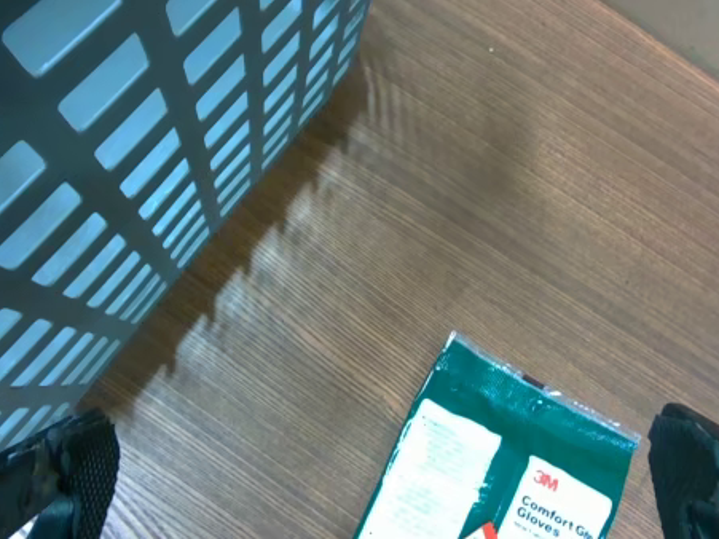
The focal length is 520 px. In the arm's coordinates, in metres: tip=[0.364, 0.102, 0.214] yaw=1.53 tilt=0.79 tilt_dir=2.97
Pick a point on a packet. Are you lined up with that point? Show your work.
Packet: at (507, 466)
Where the gripper would land if lowered straight down: (335, 432)
Error right in the image ≈ 0.100 m
Error up in the image ≈ -0.019 m
Image right, in the arm's axes = (cos(yaw), sin(yaw)) = (cos(1.53), sin(1.53)) = (0.041, 0.999)
Image up, in the arm's axes = (-sin(yaw), cos(yaw)) = (-0.999, 0.041)
Move = error right * image right + error up * image up = 0.100 * (0.041, 0.999) + (-0.019) * (-0.999, 0.041) = (0.023, 0.099) m
Goal = tip + move = (0.364, 0.102) + (0.023, 0.099) = (0.387, 0.201) m
Length of the move = sqrt(0.023^2 + 0.099^2) = 0.102 m
Lined up (within 0.02 m)? 0.102 >= 0.02, so no
